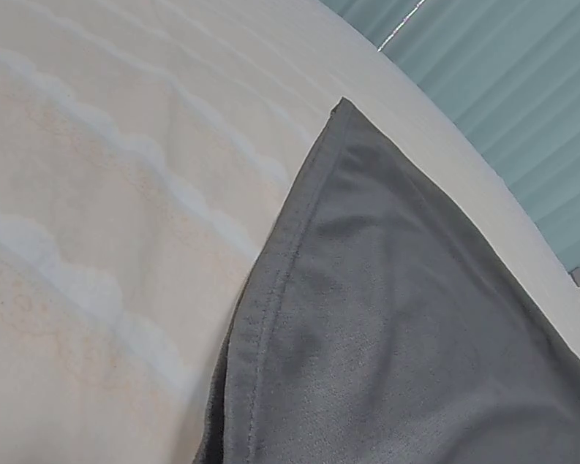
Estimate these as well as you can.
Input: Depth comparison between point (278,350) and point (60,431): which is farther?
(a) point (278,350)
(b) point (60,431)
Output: a
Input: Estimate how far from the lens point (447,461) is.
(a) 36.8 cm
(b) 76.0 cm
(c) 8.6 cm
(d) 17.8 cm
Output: d
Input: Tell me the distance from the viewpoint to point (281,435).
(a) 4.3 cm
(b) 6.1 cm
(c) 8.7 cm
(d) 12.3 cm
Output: d
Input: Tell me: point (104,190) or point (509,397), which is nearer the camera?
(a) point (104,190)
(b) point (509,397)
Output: a
